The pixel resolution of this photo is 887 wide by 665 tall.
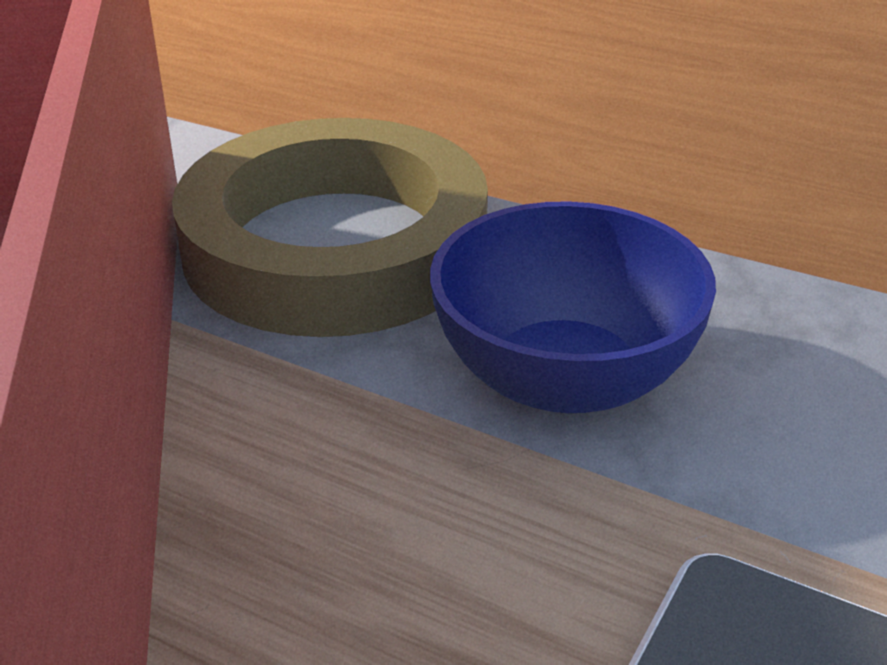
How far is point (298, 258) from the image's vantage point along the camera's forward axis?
38.7cm

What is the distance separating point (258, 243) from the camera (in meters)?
0.40

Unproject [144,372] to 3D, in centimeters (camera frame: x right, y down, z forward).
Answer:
(-8.1, 1.1, 32.7)

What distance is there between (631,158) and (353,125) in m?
0.25

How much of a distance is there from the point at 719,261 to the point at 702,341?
49 millimetres

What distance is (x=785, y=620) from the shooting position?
28.7 centimetres

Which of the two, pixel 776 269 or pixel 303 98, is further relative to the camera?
pixel 303 98

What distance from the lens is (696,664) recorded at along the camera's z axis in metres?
0.28

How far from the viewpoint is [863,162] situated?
60.5 cm

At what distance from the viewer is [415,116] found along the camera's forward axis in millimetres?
717

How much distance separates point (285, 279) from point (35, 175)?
0.488 ft

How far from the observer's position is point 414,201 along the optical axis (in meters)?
0.46

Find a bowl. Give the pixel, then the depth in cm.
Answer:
[572,302], 39.4 cm

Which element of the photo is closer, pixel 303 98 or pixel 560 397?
pixel 560 397

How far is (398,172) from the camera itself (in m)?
0.45

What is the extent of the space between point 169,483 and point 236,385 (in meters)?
0.04

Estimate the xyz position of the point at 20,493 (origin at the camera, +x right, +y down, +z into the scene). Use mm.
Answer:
(-65, 25, 184)

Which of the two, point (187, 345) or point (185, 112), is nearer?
point (187, 345)
